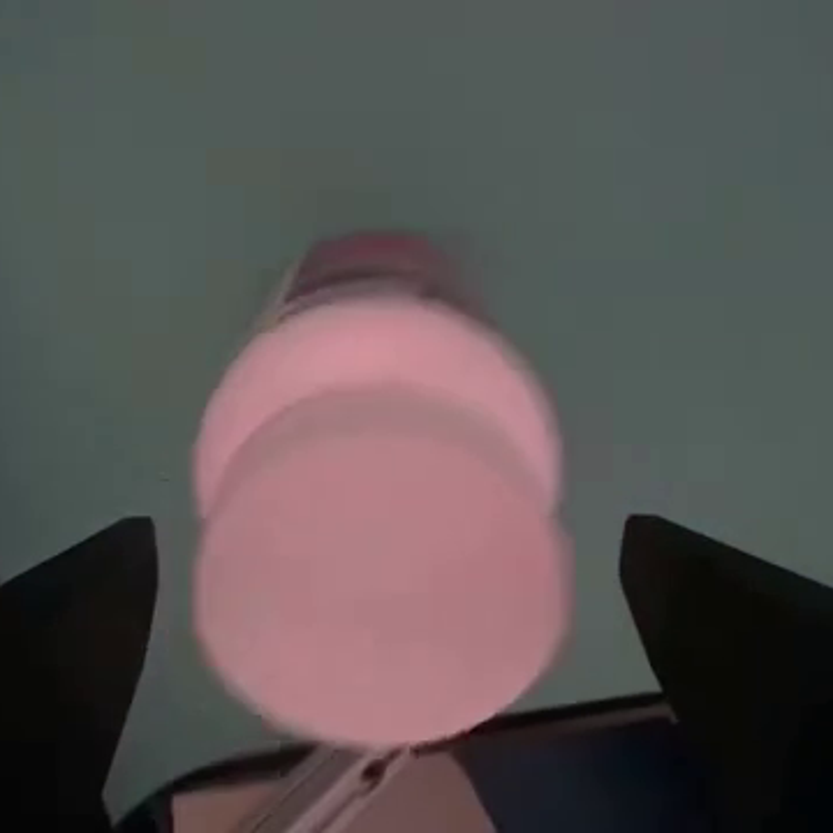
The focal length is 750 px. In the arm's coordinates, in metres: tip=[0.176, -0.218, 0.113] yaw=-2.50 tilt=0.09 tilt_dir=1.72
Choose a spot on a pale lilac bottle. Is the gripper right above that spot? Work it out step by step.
Pale lilac bottle: pixel (382, 521)
Spot straight below the gripper: (393, 555)
Offset right in the image ≈ -0.002 m
Offset up in the image ≈ 0.009 m
Image right, in the arm's axes = (cos(yaw), sin(yaw)) = (cos(-2.50), sin(-2.50)) = (-0.801, -0.598)
Image up, in the arm's axes = (-sin(yaw), cos(yaw)) = (0.598, -0.801)
Move = offset right × image right + offset up × image up = -0.002 × (-0.801, -0.598) + 0.009 × (0.598, -0.801) = (0.007, -0.006) m
New position = tip + move = (0.176, -0.218) + (0.007, -0.006) = (0.183, -0.224) m
Distance to move = √(0.007² + (-0.006)²) = 0.009 m
Lined up (within 0.02 m)? 0.009 < 0.02, so yes
